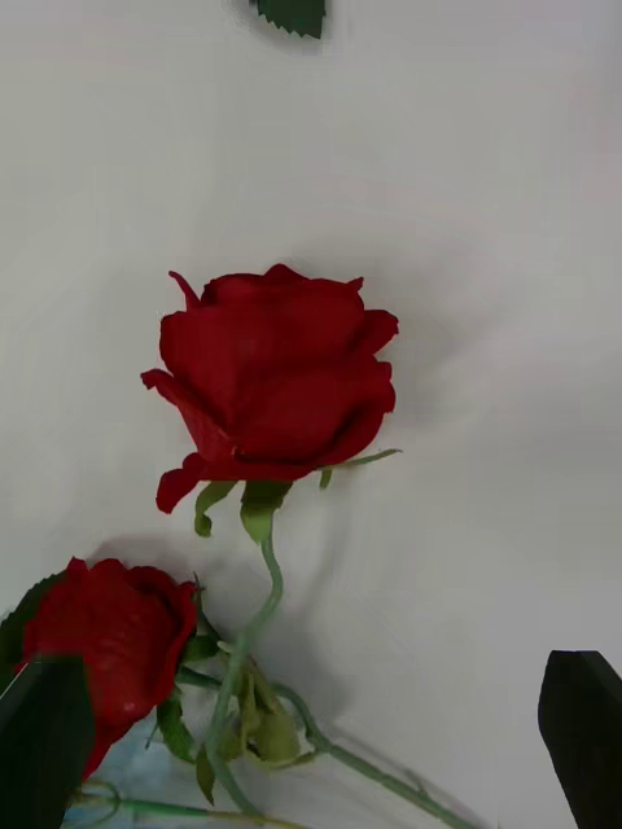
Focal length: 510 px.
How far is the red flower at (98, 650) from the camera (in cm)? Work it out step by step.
Real size ≈ 6.4 cm
Edge pixels: (40, 606), (163, 700)
Apparent size = sqrt((163 - 40)^2 + (700 - 606)^2) = 155 px
Distance from the camera = focal length * real size / apparent size = 510 * 6.4 / 155 = 21.1 cm
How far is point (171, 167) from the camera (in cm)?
18.6
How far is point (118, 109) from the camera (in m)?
0.18
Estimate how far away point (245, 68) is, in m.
0.17
